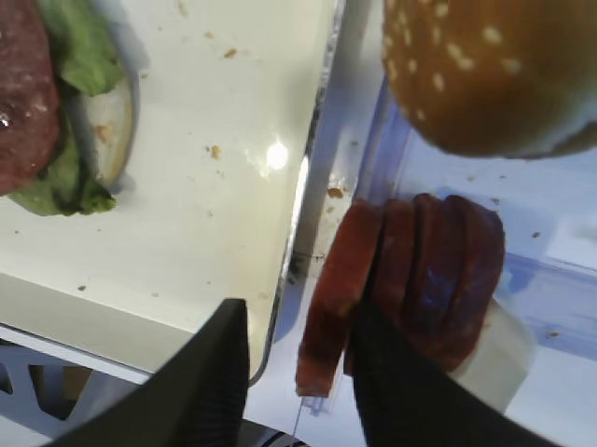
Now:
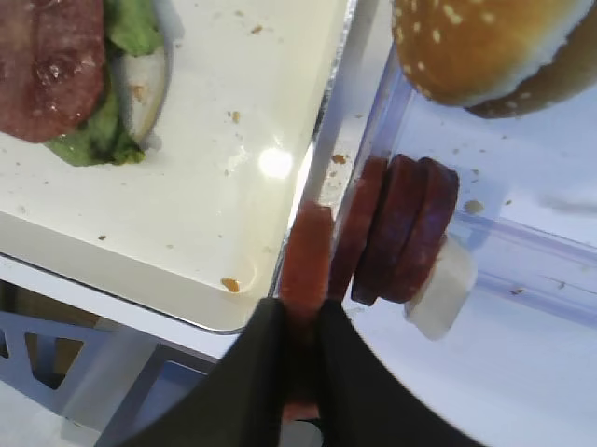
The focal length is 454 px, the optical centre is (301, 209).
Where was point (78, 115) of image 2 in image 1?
[33, 165]
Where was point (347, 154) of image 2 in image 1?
[344, 186]
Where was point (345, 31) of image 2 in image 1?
[330, 53]
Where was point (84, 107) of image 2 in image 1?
[40, 156]
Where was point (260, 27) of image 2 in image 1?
[234, 50]
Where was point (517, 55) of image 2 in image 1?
[556, 112]
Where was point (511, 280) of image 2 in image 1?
[543, 321]
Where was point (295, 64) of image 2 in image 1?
[277, 90]
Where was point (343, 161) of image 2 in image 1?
[340, 195]
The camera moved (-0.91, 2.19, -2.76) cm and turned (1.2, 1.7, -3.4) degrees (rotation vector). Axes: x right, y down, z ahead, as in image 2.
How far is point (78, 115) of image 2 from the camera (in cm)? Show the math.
In image 1: (33, 165)
Lens distortion: small
With the camera's turn undone = (33, 165) rotated by (-1.2, -1.7, 3.4) degrees = (18, 157)
Parallax in x = 18 − 78 = -60 px
Pixels from centre = 18 − 301 = -283 px
Depth = (focal length × move right − pixels from centre × move ahead) ÷ parallax = (454 × (-0.91) − (-283) × (-2.76)) ÷ (-60) = (-413.14 − 781.08) ÷ (-60) = -1194.22 ÷ (-60) = 19.9 cm
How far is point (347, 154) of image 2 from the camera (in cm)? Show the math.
In image 1: (344, 186)
Lens distortion: small
With the camera's turn undone = (344, 186) rotated by (-1.2, -1.7, 3.4) degrees = (331, 198)
Parallax in y = 198 − 154 = 44 px
Pixels from centre = 198 − 209 = -11 px
Depth = (focal length × move down − pixels from centre × move ahead) ÷ parallax = (454 × 2.19 − (-11) × (-2.76)) ÷ 44 = (994.26 − 30.36) ÷ 44 = 963.9 ÷ 44 = 21.9 cm
